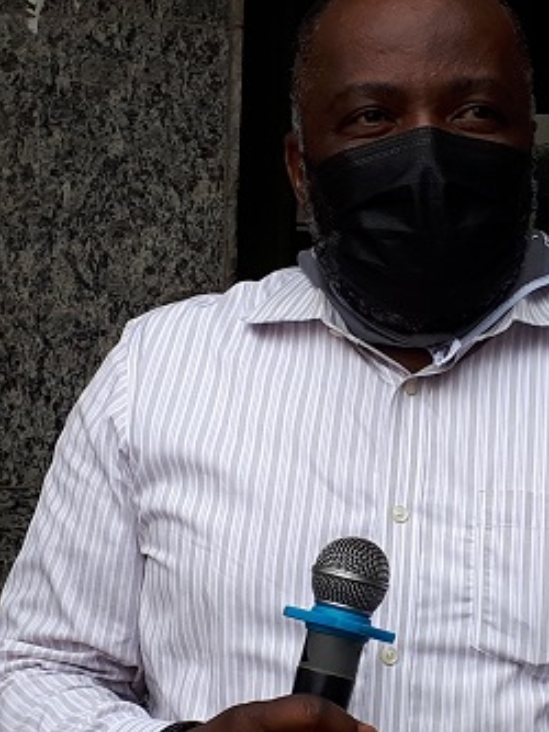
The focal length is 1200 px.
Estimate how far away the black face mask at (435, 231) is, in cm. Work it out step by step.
Opposite edges: (308, 202), (534, 202)
Physical size ≈ 15.5 cm
Size in the image = 534 − 308 = 226 px
Depth = focal length × physical size / size in the image = 1200 × 15.5 / 226 = 82.3 cm
